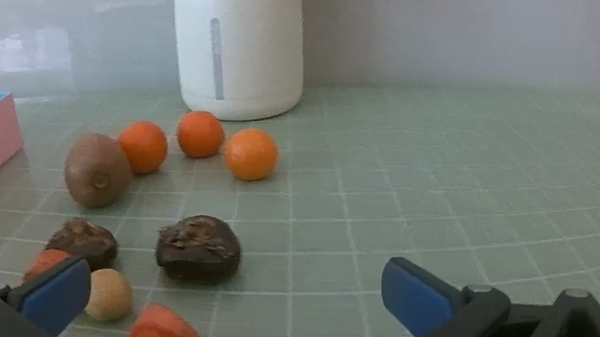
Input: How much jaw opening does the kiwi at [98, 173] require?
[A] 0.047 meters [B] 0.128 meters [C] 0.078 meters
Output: A
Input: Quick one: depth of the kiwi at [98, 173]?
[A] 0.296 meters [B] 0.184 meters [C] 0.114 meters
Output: A
